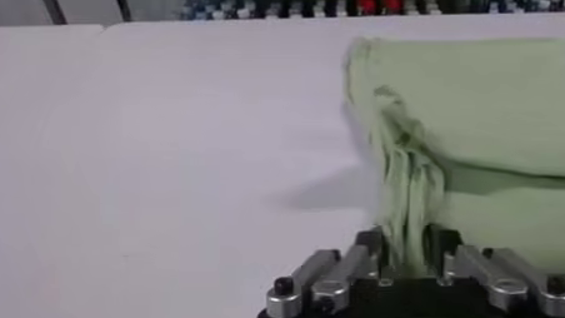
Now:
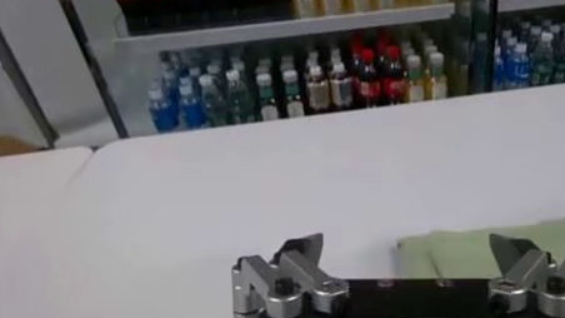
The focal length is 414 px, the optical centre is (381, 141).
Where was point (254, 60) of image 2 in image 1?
[266, 3]
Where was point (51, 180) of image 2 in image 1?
[70, 44]
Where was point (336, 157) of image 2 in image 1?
[295, 45]
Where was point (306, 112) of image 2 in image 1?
hidden
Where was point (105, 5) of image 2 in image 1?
out of view
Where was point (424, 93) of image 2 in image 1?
hidden
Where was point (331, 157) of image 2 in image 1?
[291, 45]
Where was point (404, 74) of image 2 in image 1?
hidden
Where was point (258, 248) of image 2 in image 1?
[216, 90]
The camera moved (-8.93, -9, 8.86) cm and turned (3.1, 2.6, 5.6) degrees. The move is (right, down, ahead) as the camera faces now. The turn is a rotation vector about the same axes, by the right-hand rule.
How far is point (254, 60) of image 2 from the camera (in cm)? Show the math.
Same point in image 1: (266, 3)
Lens distortion: small
Without the rotation = (266, 3) rotated by (-3.1, -2.6, -5.6) degrees = (236, 38)
Disparity in y = 38 - 60 = -22 px
Pixels from centre = 38 - 141 = -103 px
Depth = (focal length * move down - pixels from centre * move ahead) / disparity = (414 * (-9) - (-103) * 8.86) / (-22) = (-3726 - (-912.58)) / (-22) = -2813.42 / (-22) = 127.9 cm
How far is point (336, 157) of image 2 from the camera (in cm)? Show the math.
Same point in image 1: (295, 45)
Lens distortion: small
Without the rotation = (295, 45) rotated by (-3.1, -2.6, -5.6) degrees = (268, 77)
Disparity in y = 77 - 157 = -80 px
Pixels from centre = 77 - 141 = -64 px
Depth = (focal length * move down - pixels from centre * move ahead) / disparity = (414 * (-9) - (-64) * 8.86) / (-80) = (-3726 - (-567.04)) / (-80) = -3158.96 / (-80) = 39.5 cm
